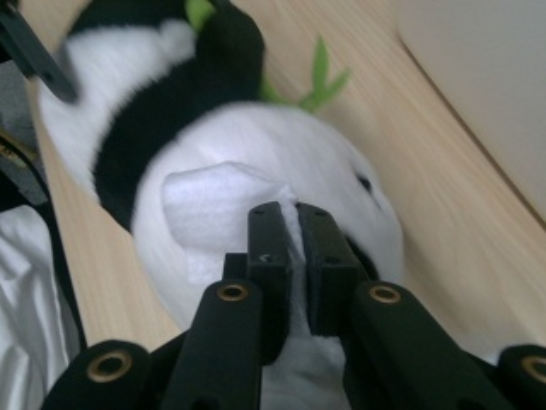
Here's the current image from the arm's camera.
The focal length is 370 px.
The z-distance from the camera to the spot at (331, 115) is 294 mm.
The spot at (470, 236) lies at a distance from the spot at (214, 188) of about 193 mm.
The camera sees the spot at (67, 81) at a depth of 153 mm.
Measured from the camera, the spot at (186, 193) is 112 mm away.
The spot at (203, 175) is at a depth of 113 mm.
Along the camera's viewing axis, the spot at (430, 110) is 282 mm out.
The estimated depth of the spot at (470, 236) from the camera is 240 mm.
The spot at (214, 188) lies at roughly 112 mm from the camera.
